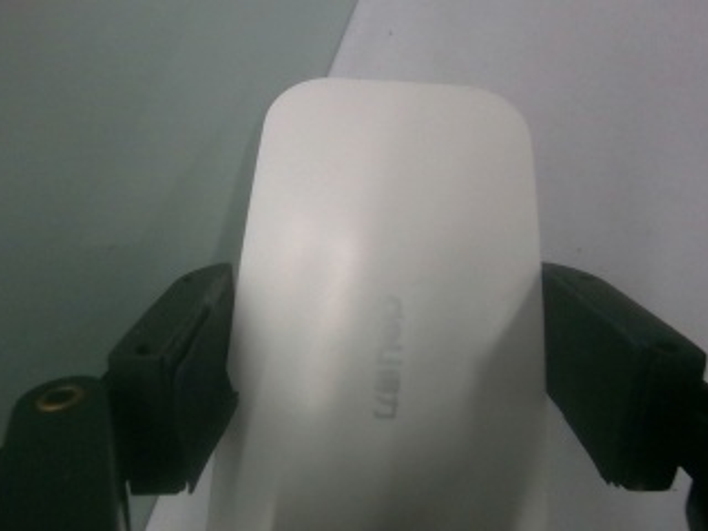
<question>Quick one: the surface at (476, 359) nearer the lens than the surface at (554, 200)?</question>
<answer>yes</answer>
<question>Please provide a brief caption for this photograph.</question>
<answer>White rounded object between dark gripper fingers</answer>
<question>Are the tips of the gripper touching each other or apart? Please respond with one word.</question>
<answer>Apart</answer>
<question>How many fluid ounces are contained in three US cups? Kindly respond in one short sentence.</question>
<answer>Three US cups contain 24 US fluid ounces.</answer>
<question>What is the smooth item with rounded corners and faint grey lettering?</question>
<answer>A white, rounded-rectangular object, possibly an electronic device</answer>
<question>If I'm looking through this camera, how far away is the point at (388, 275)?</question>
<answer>87 mm</answer>
